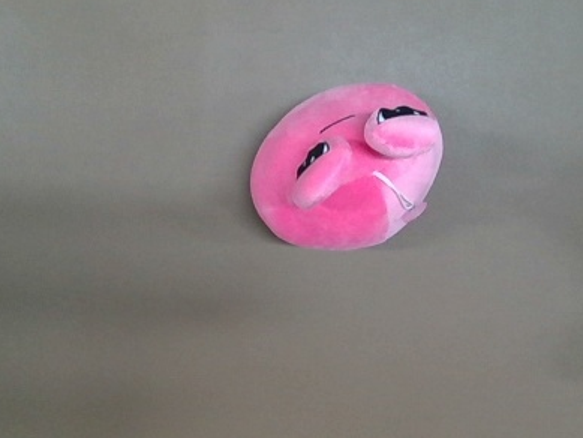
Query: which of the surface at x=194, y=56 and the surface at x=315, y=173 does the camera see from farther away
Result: The surface at x=194, y=56, I'd say.
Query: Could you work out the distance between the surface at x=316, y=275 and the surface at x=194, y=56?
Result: Estimated: 26.7cm.
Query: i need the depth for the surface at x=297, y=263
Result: Somewhere near 65.4cm.
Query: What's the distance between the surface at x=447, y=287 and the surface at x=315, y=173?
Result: About 24.4cm.
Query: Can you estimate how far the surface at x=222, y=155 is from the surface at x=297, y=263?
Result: 14.4cm or so.
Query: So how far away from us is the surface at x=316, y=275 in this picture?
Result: I'd estimate 65.6cm.
